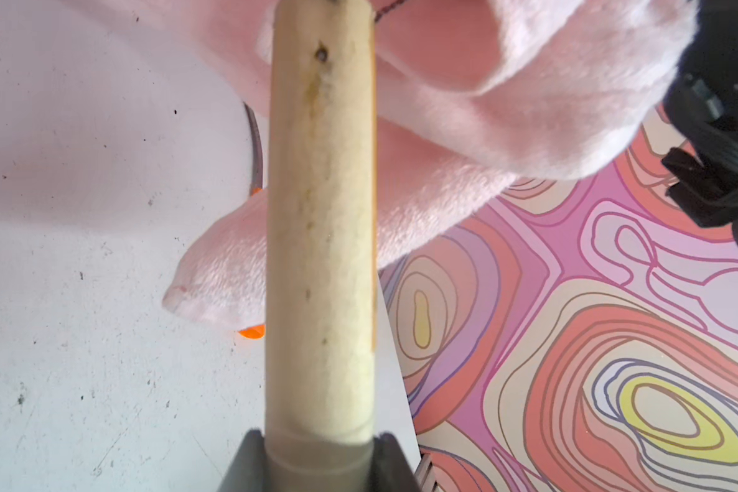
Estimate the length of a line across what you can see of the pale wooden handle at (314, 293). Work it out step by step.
Actual size ≈ 2.2 cm
Edges: (267, 293), (374, 294)
Size in pixels = sqrt((374 - 267)^2 + (294 - 293)^2) = 107 px
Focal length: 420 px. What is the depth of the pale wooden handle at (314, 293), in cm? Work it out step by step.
Depth = focal length * actual size / size in pixels = 420 * 2.2 / 107 = 8.6 cm
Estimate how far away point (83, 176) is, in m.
0.259
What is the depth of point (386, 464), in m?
0.082
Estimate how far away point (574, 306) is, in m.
0.648
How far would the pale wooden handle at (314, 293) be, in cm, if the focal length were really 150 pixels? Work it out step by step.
Depth = focal length * actual size / size in pixels = 150 * 2.2 / 107 = 3.1 cm
